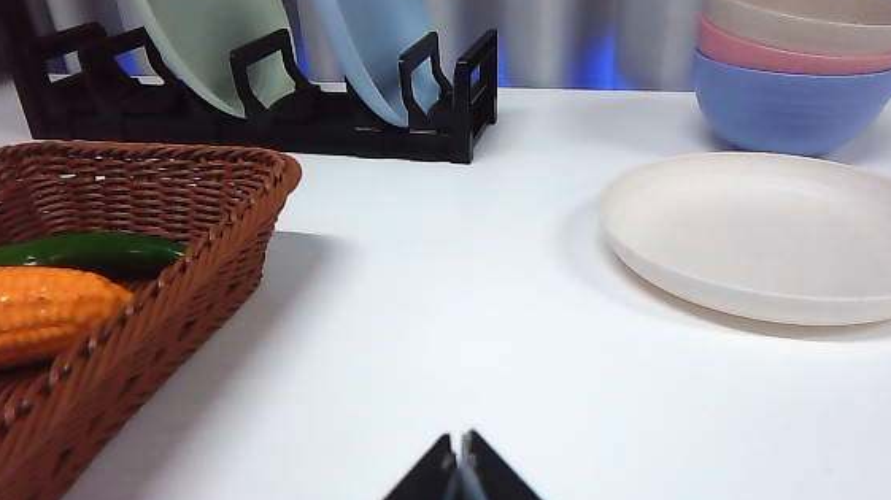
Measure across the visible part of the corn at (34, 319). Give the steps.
Actual size ≈ 4.0 cm
Edges: (33, 267), (36, 361)
Size in the image = √((36 − 33)² + (361 − 267)²) = 94 px
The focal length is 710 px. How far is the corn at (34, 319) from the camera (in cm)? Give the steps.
Distance from the camera = focal length × actual size ÷ size in the image = 710 × 4.0 ÷ 94 = 30.2 cm
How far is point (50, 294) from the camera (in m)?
0.299
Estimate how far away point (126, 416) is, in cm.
29.5
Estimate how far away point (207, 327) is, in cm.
34.4
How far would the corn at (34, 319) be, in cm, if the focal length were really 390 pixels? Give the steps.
Distance from the camera = focal length × actual size ÷ size in the image = 390 × 4.0 ÷ 94 = 16.6 cm
